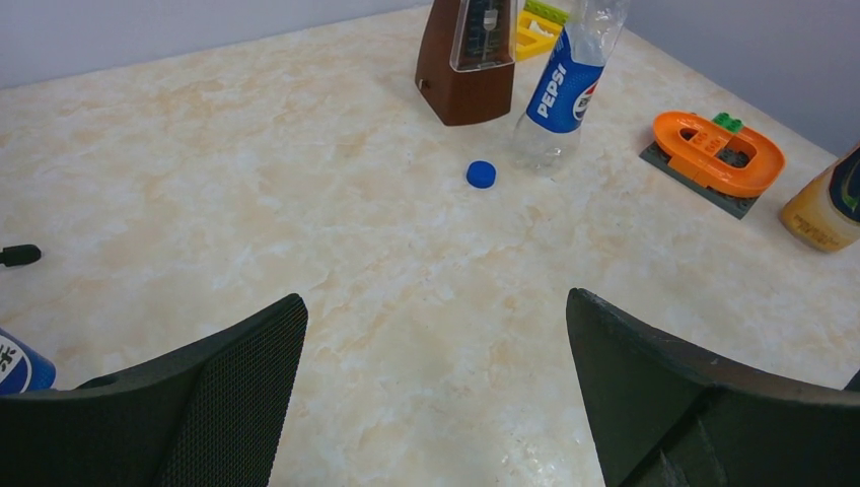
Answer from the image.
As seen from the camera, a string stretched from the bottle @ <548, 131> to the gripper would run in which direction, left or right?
left
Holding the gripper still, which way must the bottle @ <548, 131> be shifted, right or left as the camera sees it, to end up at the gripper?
left
